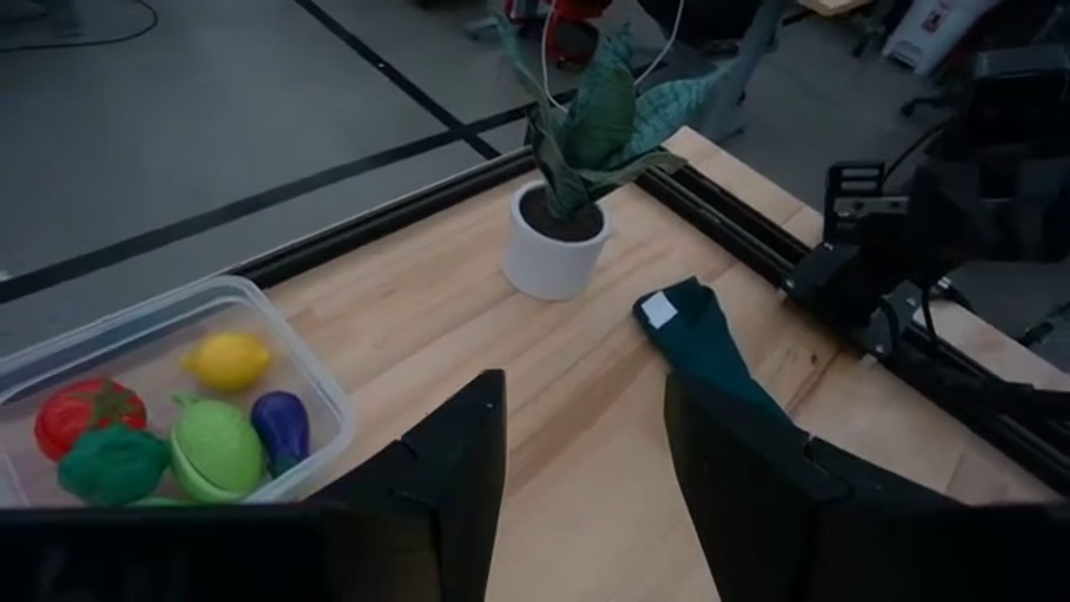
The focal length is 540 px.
If you nudge a selection box from the spiky green plant to the red tomato at (x=94, y=403) on this image using arrow keys, do you press left or right?

Left

A person stands opposite the camera, facing it. Is 'reach left from the spiky green plant' the right advice for getting the yellow lemon?

No

